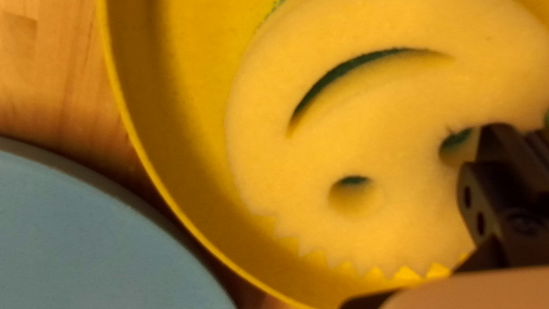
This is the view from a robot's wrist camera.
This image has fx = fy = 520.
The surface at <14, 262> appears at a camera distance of 221mm.
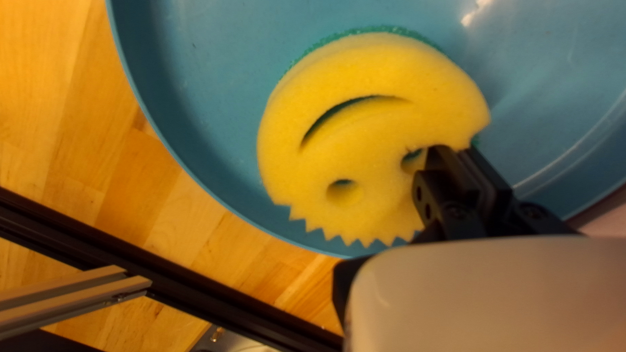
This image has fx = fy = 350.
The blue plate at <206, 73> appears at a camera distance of 172mm.
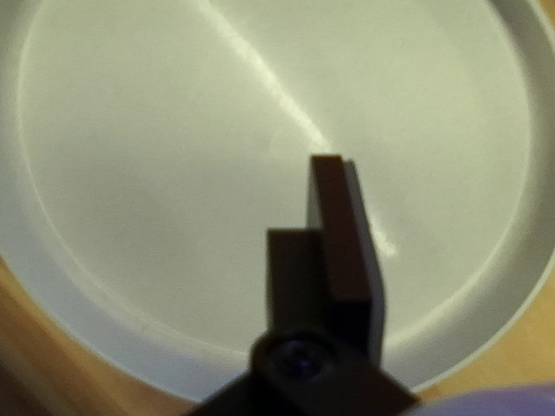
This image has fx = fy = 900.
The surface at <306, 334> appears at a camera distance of 107mm.
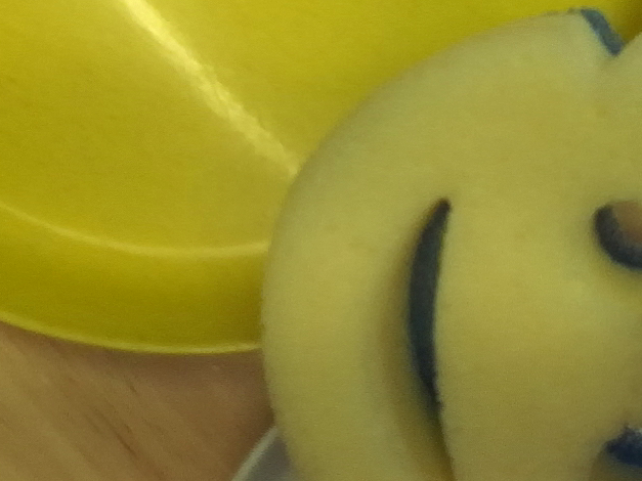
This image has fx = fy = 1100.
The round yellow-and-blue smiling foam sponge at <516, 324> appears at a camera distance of 160mm.
